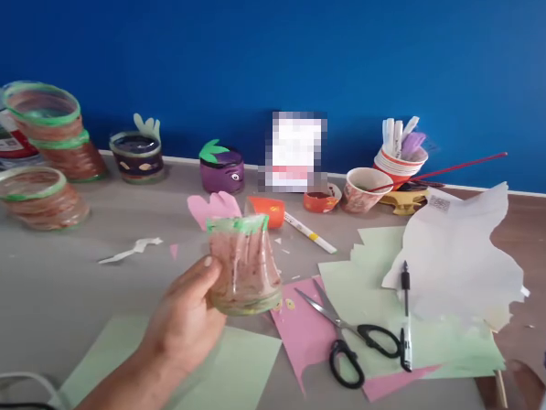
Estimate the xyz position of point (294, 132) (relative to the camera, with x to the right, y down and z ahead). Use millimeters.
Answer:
(36, -151, 447)

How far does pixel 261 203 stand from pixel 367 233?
0.572 feet

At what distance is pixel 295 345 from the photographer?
31.4cm

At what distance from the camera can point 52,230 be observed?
41.2 cm

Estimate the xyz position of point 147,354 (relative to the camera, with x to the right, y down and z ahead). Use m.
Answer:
(-0.091, 0.147, 0.239)

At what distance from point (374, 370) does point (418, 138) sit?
15.47 inches

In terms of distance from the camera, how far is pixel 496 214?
41.5 centimetres

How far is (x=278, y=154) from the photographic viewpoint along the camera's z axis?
0.46 meters

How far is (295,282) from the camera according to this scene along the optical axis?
1.221 ft

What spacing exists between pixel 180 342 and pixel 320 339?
5.96 inches

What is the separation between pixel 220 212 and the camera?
0.32 meters

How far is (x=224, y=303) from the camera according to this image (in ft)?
0.88

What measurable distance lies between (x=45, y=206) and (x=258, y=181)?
0.26 m

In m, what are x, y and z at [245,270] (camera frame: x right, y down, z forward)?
(-0.022, 0.076, 0.269)

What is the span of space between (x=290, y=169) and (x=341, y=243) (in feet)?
0.56

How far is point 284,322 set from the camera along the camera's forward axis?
33.3 cm

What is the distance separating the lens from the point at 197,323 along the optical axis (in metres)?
0.25
